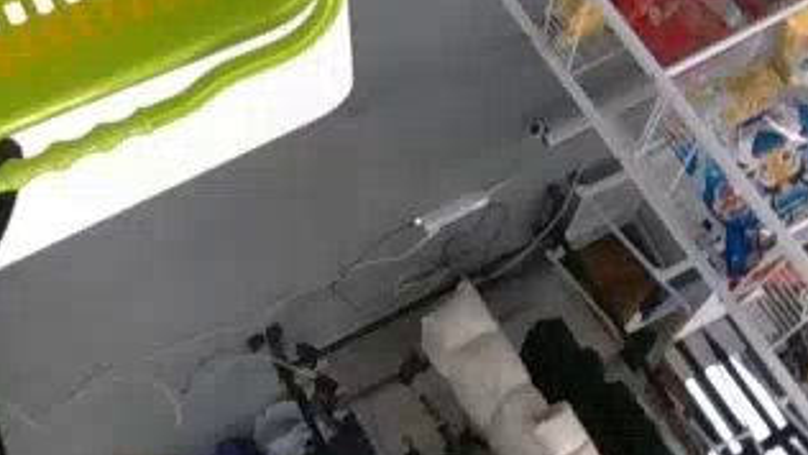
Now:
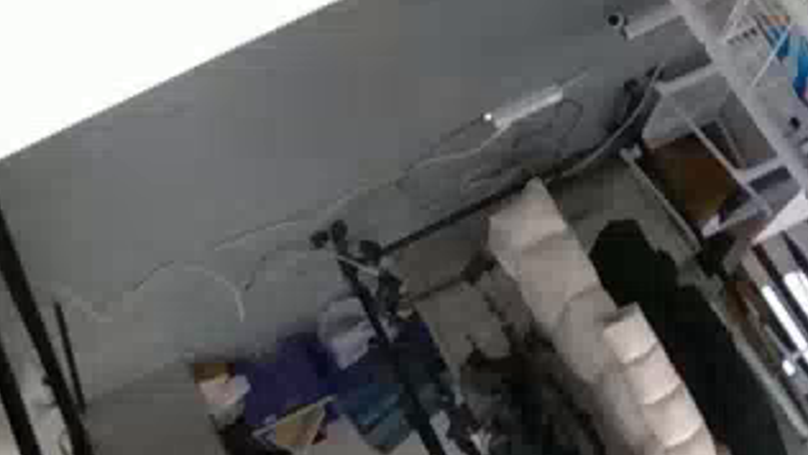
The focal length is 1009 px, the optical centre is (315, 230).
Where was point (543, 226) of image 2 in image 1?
[474, 326]
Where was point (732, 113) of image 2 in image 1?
[648, 217]
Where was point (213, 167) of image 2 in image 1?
[152, 274]
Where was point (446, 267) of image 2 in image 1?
[380, 368]
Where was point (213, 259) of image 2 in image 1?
[151, 365]
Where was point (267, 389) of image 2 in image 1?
out of view
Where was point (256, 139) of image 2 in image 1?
[195, 246]
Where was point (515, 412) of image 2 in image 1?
out of view
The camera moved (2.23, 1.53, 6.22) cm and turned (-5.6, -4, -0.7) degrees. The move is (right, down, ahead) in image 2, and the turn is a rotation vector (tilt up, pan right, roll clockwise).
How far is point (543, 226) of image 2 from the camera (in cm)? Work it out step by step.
Same point in image 1: (474, 326)
Lens distortion: small
Corrected for the turn = (474, 326) rotated by (5.6, 4, 0.7) degrees = (546, 230)
Disparity in y = 230 - 226 = 4 px, too small to triangulate
Depth ≈ 322.2 cm
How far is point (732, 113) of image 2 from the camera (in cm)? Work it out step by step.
Same point in image 1: (648, 217)
Lens distortion: small
Corrected for the turn = (648, 217) rotated by (5.6, 4, 0.7) degrees = (731, 121)
Disparity in y = 121 - 113 = 8 px, too small to triangulate
Depth ≈ 367.1 cm
